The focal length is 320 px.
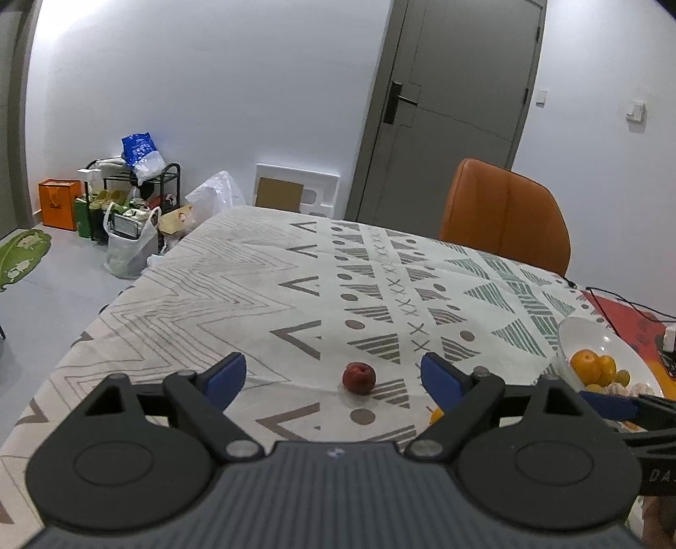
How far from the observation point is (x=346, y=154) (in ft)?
5.218

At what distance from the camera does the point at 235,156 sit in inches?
62.55

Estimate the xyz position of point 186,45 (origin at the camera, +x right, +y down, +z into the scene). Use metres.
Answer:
(-0.826, -1.317, 1.227)

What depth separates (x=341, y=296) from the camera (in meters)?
0.331

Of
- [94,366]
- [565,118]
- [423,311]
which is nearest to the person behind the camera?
[94,366]

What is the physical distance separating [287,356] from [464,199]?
637 mm

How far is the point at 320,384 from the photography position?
0.231 meters

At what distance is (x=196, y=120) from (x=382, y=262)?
5.270 ft

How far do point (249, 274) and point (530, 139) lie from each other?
1.758 metres

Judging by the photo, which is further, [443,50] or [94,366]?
[443,50]

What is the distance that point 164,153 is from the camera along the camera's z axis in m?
1.556

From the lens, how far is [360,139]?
154.8cm

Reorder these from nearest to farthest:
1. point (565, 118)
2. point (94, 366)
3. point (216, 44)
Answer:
point (94, 366) → point (565, 118) → point (216, 44)

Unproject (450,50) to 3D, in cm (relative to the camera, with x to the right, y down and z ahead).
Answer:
(61.7, -123.6, 125.8)

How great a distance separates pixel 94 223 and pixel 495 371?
2.136 m

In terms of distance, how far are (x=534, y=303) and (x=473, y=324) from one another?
0.167 m

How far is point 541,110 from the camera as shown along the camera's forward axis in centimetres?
124.5

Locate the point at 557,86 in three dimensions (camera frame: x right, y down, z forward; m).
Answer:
(1.153, -1.014, 1.074)

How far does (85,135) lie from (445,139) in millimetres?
2285

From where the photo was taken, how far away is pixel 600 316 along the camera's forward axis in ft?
1.357

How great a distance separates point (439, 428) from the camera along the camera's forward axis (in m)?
0.067

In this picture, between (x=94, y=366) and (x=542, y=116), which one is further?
(x=542, y=116)

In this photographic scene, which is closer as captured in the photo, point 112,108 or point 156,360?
point 156,360
